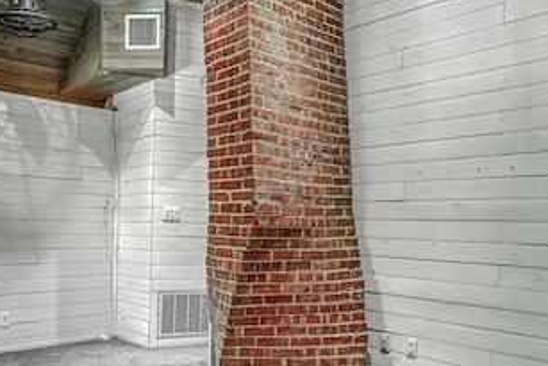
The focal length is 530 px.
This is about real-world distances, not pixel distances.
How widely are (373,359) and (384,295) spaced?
43 centimetres

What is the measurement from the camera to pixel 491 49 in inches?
124

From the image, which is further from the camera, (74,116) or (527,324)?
(74,116)

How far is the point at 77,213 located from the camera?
446 centimetres

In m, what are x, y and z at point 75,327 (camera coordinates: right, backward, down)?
(-1.73, -4.31, 1.26)

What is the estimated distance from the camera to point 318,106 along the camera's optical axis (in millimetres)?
3509

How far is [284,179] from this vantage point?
3195mm

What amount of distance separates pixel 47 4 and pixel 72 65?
599 millimetres

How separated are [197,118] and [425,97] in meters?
1.92

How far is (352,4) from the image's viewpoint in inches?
149

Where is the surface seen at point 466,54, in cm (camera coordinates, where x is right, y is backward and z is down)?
(106, -324, -71)

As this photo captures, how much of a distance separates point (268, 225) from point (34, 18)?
7.03 ft

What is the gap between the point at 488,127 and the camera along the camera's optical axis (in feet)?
10.3

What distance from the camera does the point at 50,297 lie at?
420 centimetres

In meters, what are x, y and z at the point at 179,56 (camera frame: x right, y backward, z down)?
(-0.82, -4.49, -1.05)

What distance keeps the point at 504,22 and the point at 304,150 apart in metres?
1.25

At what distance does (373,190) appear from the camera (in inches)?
140

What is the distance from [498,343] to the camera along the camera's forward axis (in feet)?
9.81

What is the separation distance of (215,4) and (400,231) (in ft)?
6.02

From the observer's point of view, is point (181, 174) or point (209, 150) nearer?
point (209, 150)

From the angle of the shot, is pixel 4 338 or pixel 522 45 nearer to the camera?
pixel 522 45
